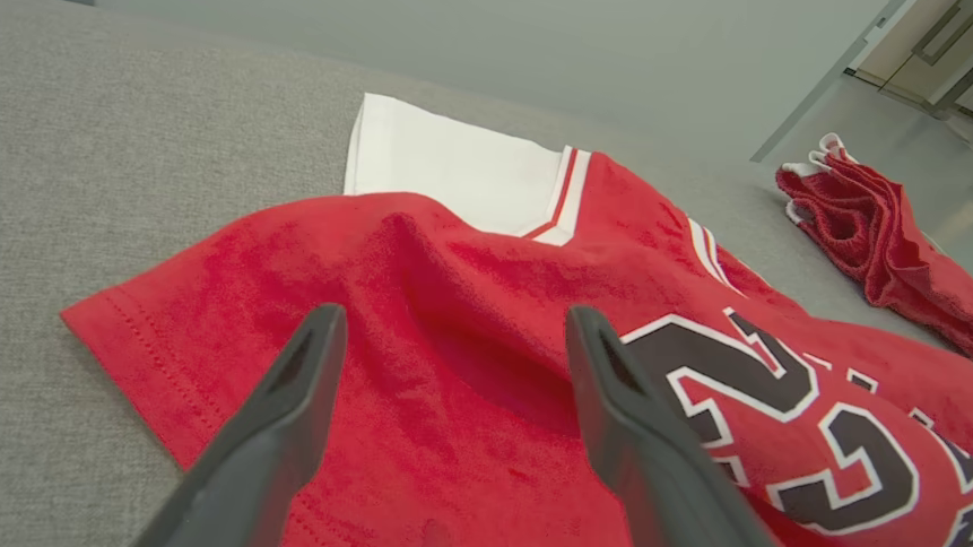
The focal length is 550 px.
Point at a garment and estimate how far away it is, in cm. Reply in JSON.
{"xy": [850, 210], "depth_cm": 40.3}
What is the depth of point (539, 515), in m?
0.174
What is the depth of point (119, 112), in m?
0.235
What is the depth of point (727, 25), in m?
0.679
